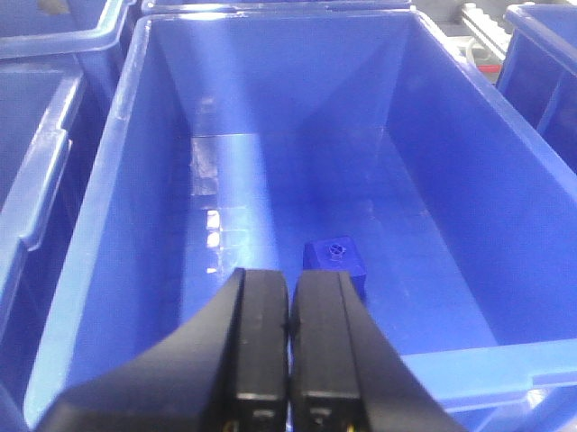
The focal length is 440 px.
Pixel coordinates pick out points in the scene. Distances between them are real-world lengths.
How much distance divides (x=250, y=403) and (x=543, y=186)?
341 millimetres

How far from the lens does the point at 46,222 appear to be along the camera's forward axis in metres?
0.30

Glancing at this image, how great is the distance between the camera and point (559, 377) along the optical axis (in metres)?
0.22

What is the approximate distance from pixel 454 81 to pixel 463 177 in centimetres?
10.1

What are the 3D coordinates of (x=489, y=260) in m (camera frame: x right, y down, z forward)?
(0.194, 0.059, 0.413)

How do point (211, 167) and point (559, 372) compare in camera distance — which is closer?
point (559, 372)

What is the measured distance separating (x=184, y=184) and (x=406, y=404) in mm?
511

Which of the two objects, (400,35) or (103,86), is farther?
(400,35)

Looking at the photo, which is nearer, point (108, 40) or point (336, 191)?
point (108, 40)

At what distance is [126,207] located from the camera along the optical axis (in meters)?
0.33

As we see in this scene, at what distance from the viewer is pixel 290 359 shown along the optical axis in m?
0.09

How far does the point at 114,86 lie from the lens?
1.543ft

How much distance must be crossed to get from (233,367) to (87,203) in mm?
241

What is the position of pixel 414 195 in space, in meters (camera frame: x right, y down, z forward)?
(0.167, -0.001, 0.550)

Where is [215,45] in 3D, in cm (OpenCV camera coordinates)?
(-7.9, -19.0, 55.7)

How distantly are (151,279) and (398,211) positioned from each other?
0.30m

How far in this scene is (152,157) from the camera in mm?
437

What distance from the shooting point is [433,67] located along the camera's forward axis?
51.0 cm

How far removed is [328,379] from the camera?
0.07 metres

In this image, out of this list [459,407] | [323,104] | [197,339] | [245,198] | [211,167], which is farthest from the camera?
[323,104]

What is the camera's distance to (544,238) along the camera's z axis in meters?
0.34

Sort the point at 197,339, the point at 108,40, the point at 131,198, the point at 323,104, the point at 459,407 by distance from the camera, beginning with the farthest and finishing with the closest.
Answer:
the point at 323,104, the point at 108,40, the point at 131,198, the point at 459,407, the point at 197,339
